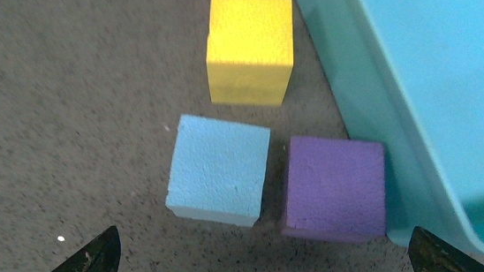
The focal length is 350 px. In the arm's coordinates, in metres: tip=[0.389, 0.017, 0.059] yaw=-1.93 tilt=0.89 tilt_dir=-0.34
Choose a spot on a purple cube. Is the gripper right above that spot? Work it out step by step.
Purple cube: pixel (336, 196)
Where the gripper would land: (243, 268)
Offset right in the image: about 0.053 m
Offset up in the image: about 0.038 m
Image right, in the arm's axes = (cos(yaw), sin(yaw)) = (cos(-1.93), sin(-1.93)) = (-0.352, -0.936)
Image up, in the arm's axes = (-sin(yaw), cos(yaw)) = (0.936, -0.352)
Move = offset right * image right + offset up * image up = 0.053 * (-0.352, -0.936) + 0.038 * (0.936, -0.352) = (0.017, -0.063) m
Goal = tip + move = (0.389, 0.017) + (0.017, -0.063) = (0.406, -0.046) m
Length of the move = sqrt(0.017^2 + (-0.063)^2) = 0.065 m
Lined up (within 0.02 m)? 0.065 >= 0.02, so no
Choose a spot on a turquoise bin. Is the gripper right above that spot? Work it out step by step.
Turquoise bin: pixel (408, 19)
Where the gripper would land: (243, 268)
Offset right in the image: about 0.149 m
Offset up in the image: about 0.216 m
Image right, in the arm's axes = (cos(yaw), sin(yaw)) = (cos(-1.93), sin(-1.93)) = (-0.352, -0.936)
Image up, in the arm's axes = (-sin(yaw), cos(yaw)) = (0.936, -0.352)
Move = offset right * image right + offset up * image up = 0.149 * (-0.352, -0.936) + 0.216 * (0.936, -0.352) = (0.150, -0.215) m
Goal = tip + move = (0.389, 0.017) + (0.150, -0.215) = (0.539, -0.198) m
Length of the move = sqrt(0.150^2 + (-0.215)^2) = 0.262 m
Lined up (within 0.02 m)? 0.262 >= 0.02, so no
